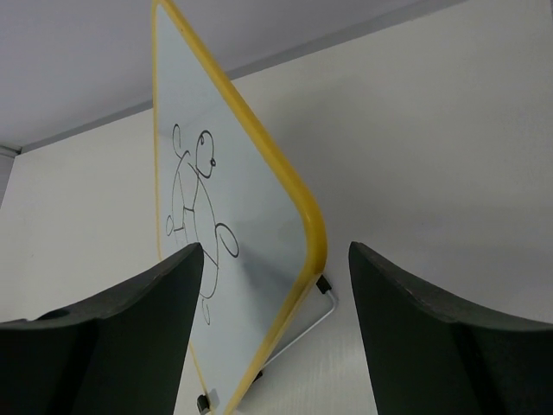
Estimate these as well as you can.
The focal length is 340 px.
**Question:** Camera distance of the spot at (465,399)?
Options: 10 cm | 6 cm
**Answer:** 6 cm

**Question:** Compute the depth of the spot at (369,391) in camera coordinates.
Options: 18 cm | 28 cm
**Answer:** 28 cm

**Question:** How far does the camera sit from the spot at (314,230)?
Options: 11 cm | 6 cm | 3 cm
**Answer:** 11 cm

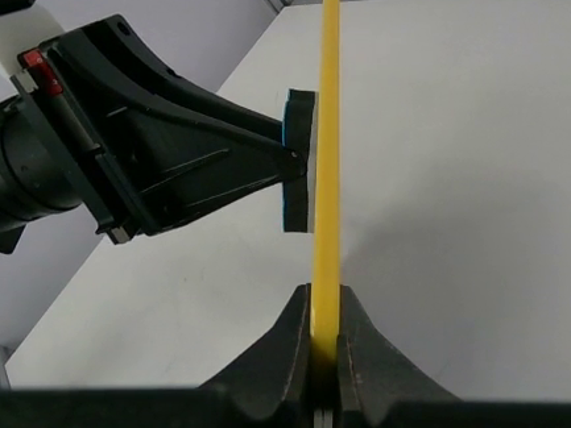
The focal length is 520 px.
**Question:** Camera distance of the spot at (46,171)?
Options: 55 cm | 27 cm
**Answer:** 27 cm

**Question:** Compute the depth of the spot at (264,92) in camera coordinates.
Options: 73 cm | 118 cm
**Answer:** 73 cm

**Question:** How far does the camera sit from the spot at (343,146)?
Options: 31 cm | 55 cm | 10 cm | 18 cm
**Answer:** 55 cm

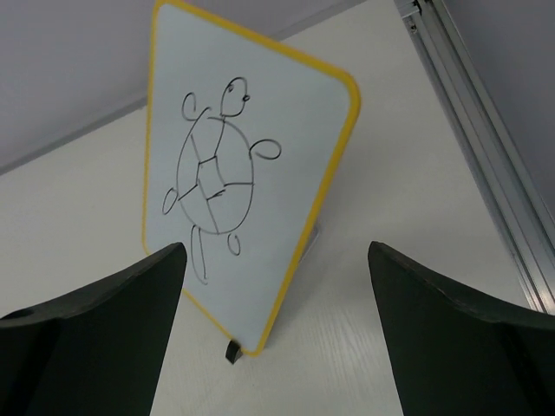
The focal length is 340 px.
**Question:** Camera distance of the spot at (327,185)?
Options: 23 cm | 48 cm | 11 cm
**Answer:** 23 cm

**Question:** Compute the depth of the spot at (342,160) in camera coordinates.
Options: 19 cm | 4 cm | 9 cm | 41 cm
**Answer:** 41 cm

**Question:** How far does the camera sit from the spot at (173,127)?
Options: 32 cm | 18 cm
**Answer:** 32 cm

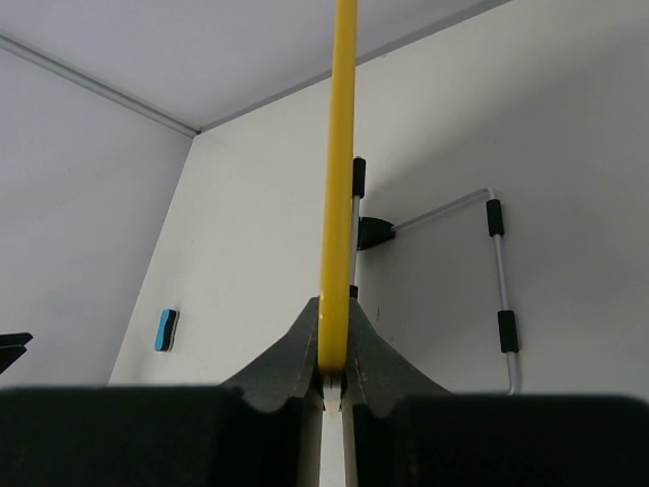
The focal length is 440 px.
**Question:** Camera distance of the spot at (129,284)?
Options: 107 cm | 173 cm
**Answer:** 107 cm

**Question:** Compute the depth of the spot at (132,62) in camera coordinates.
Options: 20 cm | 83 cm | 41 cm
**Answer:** 83 cm

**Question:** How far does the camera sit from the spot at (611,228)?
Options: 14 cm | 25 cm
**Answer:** 25 cm

